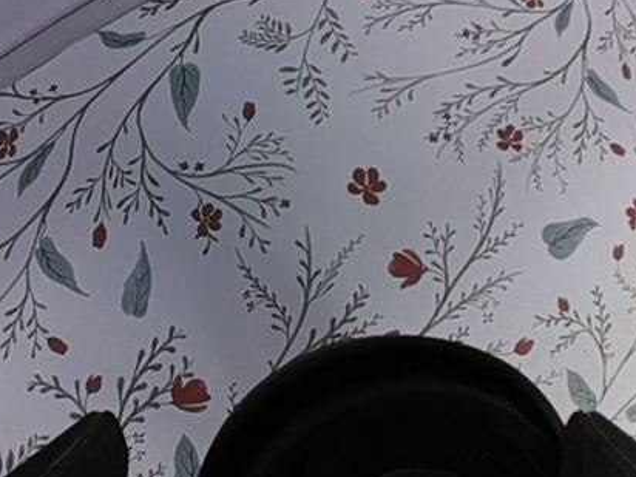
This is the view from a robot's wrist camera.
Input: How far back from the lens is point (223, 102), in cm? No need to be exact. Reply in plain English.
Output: Point (223, 102) lies at roughly 23 centimeters from the camera.
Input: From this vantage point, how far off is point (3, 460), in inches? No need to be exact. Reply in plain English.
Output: The z-distance from the camera to point (3, 460) is 8 inches.
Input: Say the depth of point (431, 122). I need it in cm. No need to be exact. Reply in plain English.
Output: Seen from the camera, point (431, 122) lies at a depth of 23 centimeters.
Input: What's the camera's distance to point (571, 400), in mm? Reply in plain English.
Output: From the lens, point (571, 400) is about 217 millimeters away.
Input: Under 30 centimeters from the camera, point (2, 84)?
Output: yes
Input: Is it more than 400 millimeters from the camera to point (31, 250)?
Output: no
